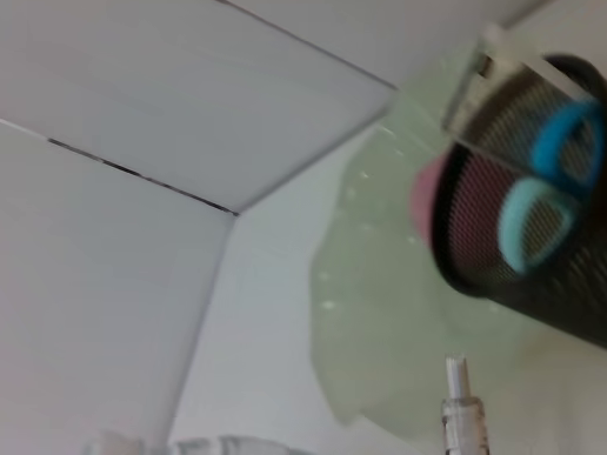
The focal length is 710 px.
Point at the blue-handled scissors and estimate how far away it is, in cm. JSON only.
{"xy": [557, 189], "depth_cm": 20.0}
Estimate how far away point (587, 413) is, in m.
0.299
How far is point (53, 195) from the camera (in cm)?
83.1
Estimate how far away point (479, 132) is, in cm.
18.3
